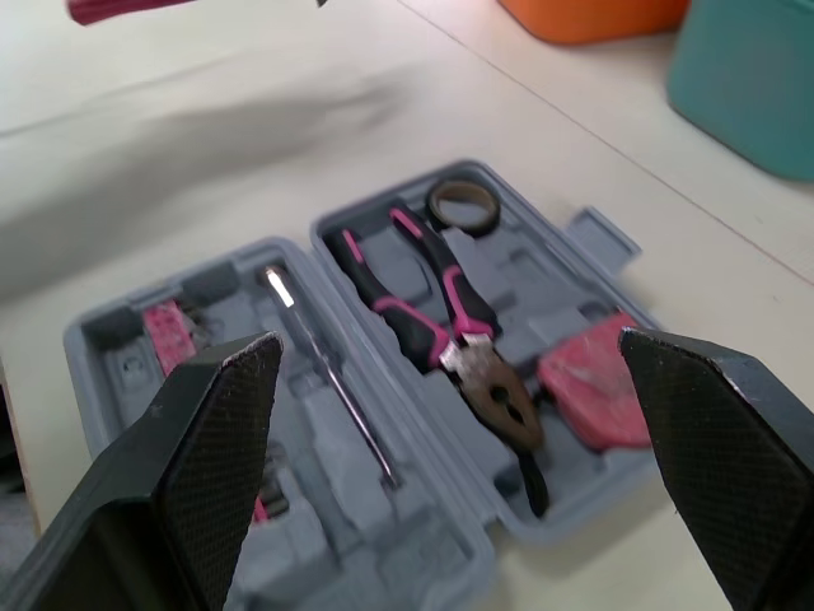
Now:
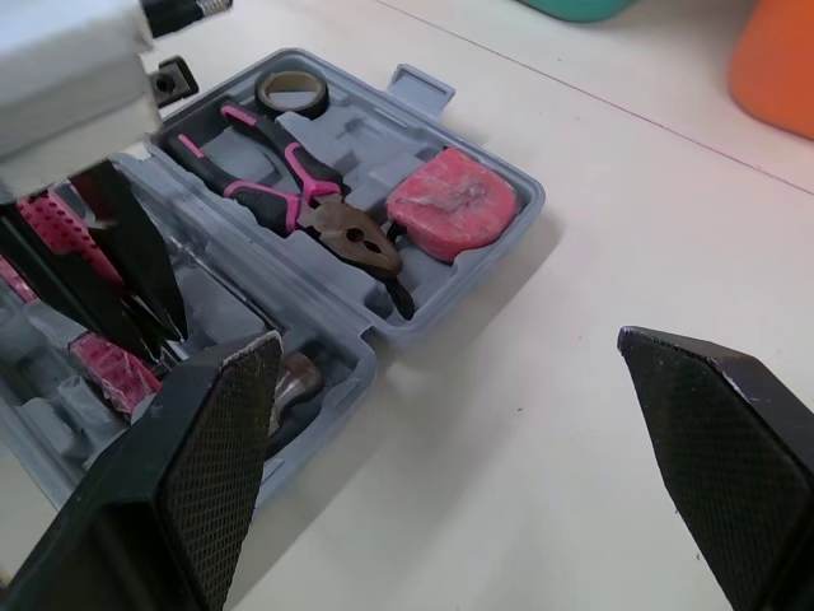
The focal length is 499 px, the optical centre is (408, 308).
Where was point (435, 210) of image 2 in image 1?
[594, 391]
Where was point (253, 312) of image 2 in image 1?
[374, 454]
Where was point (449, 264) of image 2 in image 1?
[597, 453]
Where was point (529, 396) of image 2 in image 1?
out of view
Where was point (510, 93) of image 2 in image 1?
[698, 253]
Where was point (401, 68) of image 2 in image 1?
[586, 210]
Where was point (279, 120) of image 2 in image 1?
[444, 236]
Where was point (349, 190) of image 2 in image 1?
[500, 332]
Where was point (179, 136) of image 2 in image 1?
[344, 232]
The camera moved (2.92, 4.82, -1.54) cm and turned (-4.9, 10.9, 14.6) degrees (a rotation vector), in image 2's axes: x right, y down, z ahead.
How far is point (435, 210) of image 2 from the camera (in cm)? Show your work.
Match in image 1: (594, 391)
Lens distortion: small
Corrected for the turn = (594, 391) rotated by (4.9, -10.9, -14.6) degrees = (500, 310)
Disparity in y = 310 − 210 = 100 px
Pixels from centre = 310 − 308 = 2 px
Depth = (focal length × move down − pixels from centre × move ahead) ÷ disparity = (499 × 4.82 − 2 × (-1.54)) ÷ 100 = (2405.18 − (-3.08)) ÷ 100 = 2408.26 ÷ 100 = 24.1 cm
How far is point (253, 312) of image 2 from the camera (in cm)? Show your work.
Match in image 1: (374, 454)
Lens distortion: small
Corrected for the turn = (374, 454) rotated by (4.9, -10.9, -14.6) degrees = (312, 428)
Disparity in y = 428 − 312 = 116 px
Pixels from centre = 428 − 308 = 120 px
Depth = (focal length × move down − pixels from centre × move ahead) ÷ disparity = (499 × 4.82 − 120 × (-1.54)) ÷ 116 = (2405.18 − (-184.8)) ÷ 116 = 2589.98 ÷ 116 = 22.3 cm
